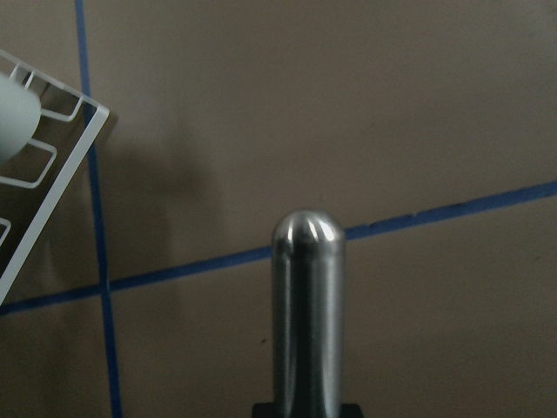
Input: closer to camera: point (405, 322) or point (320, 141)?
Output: point (405, 322)
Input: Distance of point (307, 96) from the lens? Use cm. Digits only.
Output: 33.3
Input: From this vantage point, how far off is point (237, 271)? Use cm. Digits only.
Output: 32.1
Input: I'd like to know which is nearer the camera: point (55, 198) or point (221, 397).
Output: point (221, 397)
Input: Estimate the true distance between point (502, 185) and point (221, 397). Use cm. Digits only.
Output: 25.4
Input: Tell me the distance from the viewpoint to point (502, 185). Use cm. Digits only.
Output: 27.8
